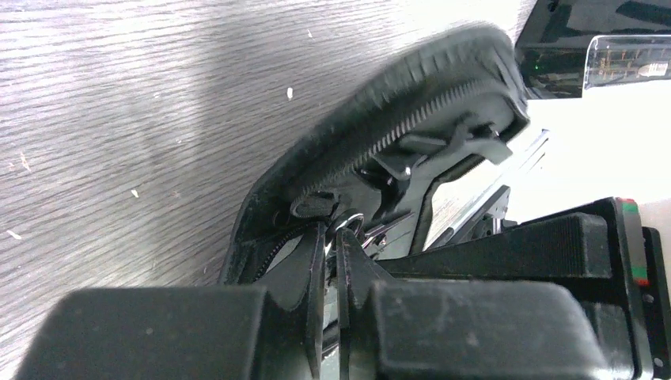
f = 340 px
farther from camera: the spot at <653, 347> or the spot at <634, 136>?
=> spot at <634, 136>
Give the depth of the spot at <280, 174> relative to the camera. Report lengths in millimetres. A rough figure will do. Just the number.
=> 136
Can you tell if the spot at <360, 55> is more than 120 mm away from the camera?
=> yes
